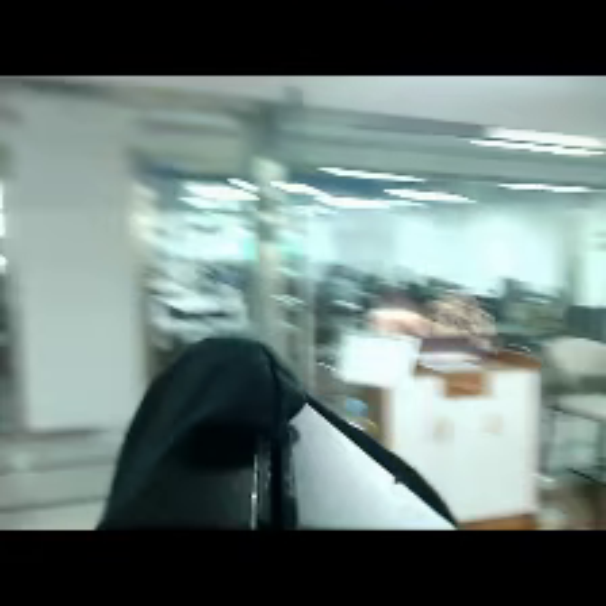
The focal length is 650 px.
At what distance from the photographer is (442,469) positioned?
9.812 feet

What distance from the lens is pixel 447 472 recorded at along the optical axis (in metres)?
3.00
